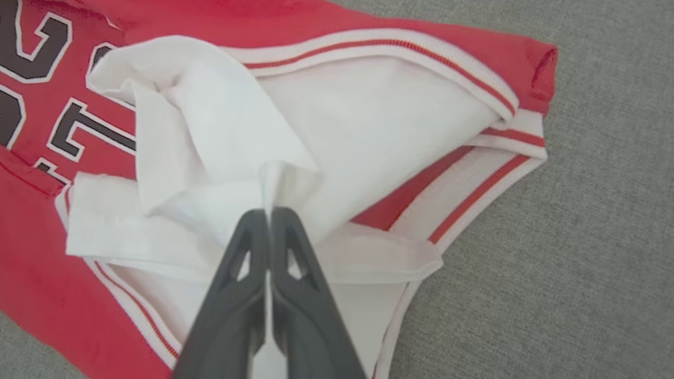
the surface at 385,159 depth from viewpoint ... 6 in
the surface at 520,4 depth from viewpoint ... 8 in
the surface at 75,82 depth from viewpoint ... 8 in
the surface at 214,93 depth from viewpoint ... 6 in
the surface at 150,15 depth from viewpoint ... 8 in
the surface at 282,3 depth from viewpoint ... 8 in
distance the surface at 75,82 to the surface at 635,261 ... 10 in
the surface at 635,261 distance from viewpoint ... 7 in
